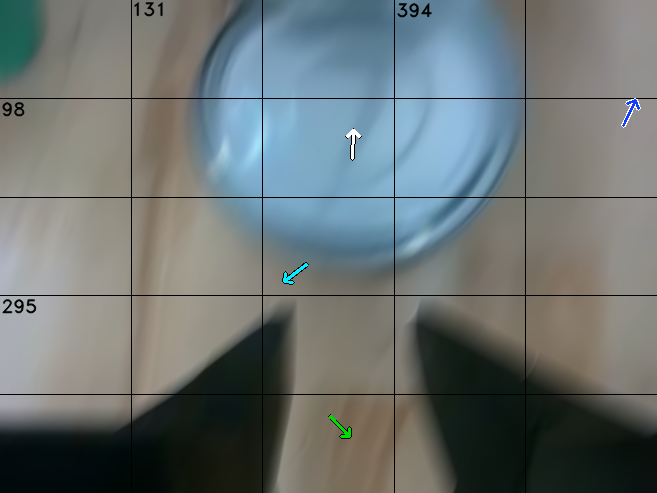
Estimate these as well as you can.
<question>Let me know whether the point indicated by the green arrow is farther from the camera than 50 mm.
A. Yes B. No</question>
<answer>A</answer>
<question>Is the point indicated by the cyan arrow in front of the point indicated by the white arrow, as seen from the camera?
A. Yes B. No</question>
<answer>B</answer>
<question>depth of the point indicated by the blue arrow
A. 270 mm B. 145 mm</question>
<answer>B</answer>
